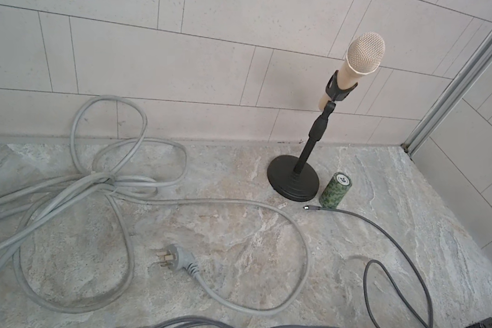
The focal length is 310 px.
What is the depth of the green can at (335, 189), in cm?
60.4
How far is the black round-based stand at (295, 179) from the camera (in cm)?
60.9
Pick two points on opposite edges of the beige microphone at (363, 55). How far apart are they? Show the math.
Physical span: about 8.8 cm
Edge pixels: (350, 87), (374, 32)
Apparent span = sqrt((374 - 350)^2 + (87 - 32)^2) = 60 px
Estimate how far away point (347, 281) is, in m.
0.52
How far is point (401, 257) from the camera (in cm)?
59.5
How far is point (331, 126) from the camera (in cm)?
76.1
